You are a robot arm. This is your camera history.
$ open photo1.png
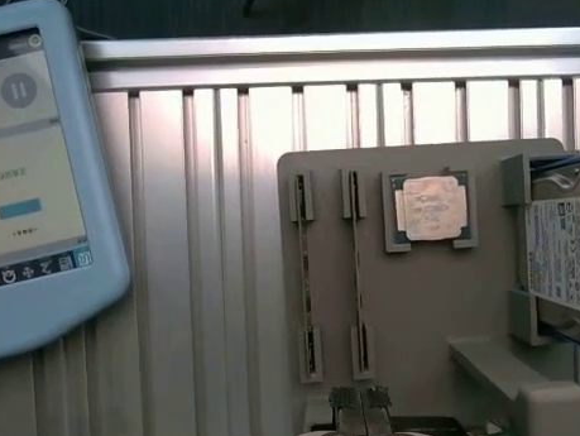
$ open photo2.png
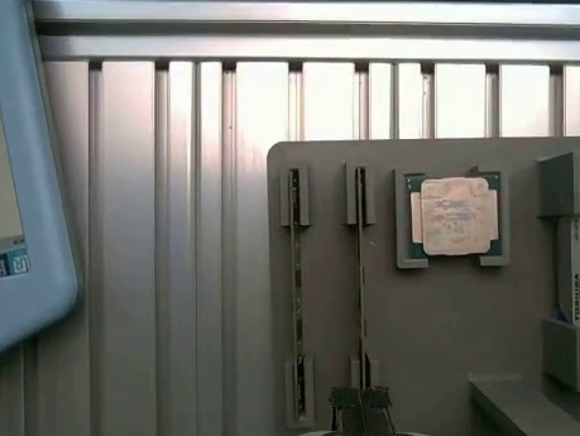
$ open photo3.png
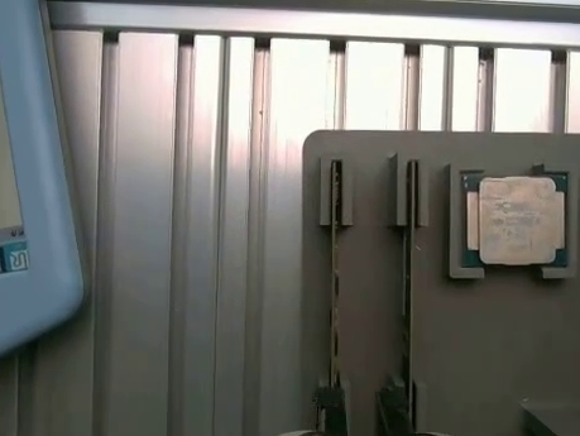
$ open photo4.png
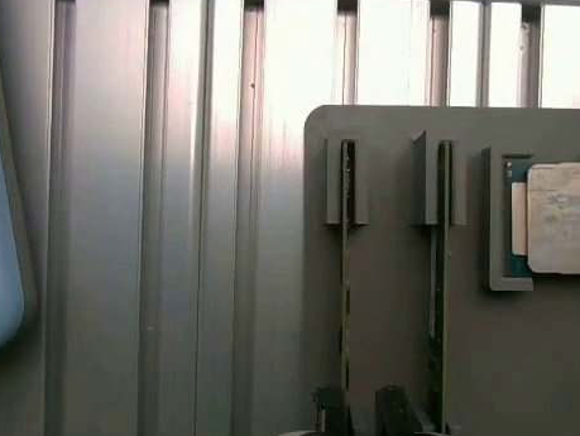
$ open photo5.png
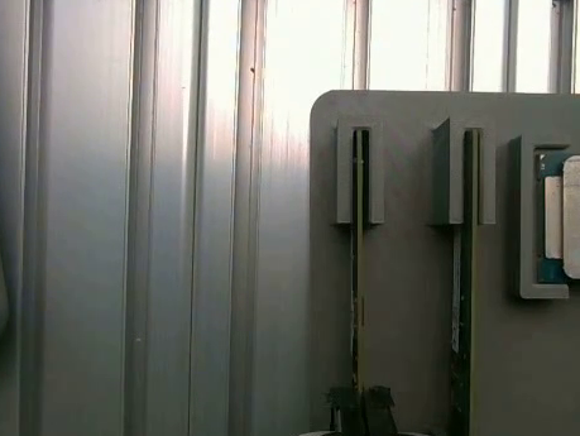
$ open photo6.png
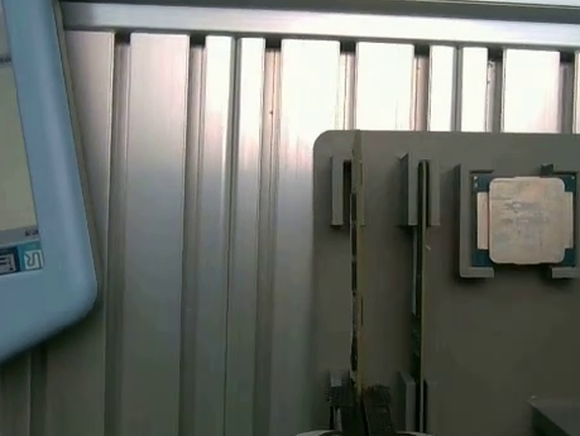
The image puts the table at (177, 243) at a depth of 0.267 meters.
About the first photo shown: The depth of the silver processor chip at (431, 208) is 0.338 meters.
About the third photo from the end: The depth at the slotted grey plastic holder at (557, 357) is 0.197 meters.
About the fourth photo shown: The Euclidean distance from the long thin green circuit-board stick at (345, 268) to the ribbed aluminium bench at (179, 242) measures 0.072 meters.
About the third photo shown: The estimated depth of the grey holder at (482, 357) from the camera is 0.248 meters.
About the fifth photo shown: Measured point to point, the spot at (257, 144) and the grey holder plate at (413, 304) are 0.084 meters apart.
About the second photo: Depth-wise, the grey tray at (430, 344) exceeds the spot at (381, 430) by 0.167 meters.
